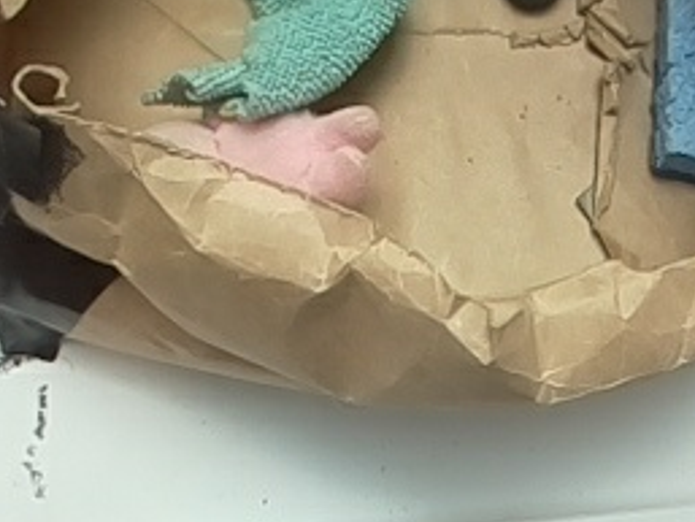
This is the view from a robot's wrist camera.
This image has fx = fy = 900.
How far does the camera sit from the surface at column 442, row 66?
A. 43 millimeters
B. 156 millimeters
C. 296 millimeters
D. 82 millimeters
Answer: C. 296 millimeters
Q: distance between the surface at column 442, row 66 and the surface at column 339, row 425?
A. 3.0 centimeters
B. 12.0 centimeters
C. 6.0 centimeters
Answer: B. 12.0 centimeters
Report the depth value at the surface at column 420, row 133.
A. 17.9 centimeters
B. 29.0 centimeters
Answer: B. 29.0 centimeters
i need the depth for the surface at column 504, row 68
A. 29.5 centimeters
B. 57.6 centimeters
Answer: A. 29.5 centimeters
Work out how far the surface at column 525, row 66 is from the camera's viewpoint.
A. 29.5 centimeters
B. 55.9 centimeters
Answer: A. 29.5 centimeters
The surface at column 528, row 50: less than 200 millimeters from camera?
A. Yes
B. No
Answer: B. No
